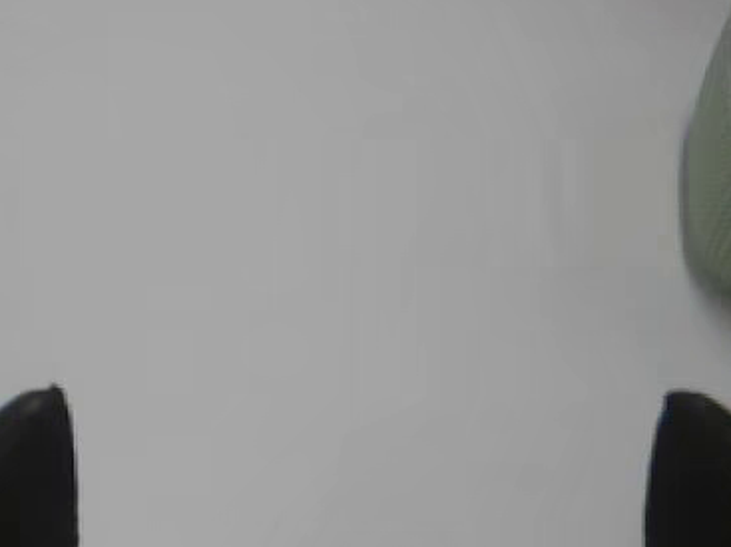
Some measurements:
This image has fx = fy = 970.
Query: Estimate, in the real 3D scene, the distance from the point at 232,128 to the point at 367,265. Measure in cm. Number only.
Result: 9.0
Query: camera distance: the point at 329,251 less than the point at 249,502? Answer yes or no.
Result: No.
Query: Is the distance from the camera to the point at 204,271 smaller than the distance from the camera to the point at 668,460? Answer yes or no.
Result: No.
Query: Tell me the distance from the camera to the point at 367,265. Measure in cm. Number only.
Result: 40.5
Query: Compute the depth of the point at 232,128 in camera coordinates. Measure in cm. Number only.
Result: 43.1
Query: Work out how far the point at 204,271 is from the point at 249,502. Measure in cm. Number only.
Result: 9.4
